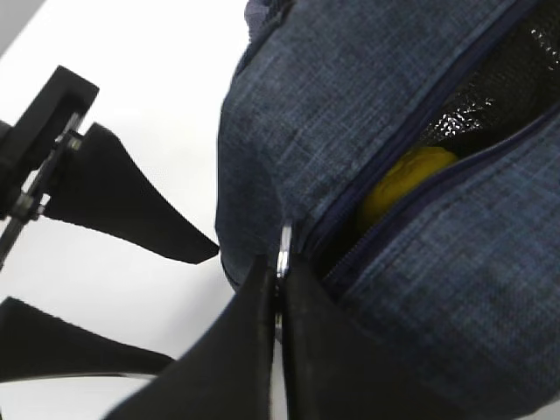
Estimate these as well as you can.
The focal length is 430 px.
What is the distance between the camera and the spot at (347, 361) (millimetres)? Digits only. 70
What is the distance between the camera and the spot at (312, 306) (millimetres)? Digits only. 89
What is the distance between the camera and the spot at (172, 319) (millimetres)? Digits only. 302
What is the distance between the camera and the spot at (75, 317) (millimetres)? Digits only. 315
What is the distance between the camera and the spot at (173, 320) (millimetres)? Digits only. 302
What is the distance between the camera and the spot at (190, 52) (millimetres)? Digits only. 461
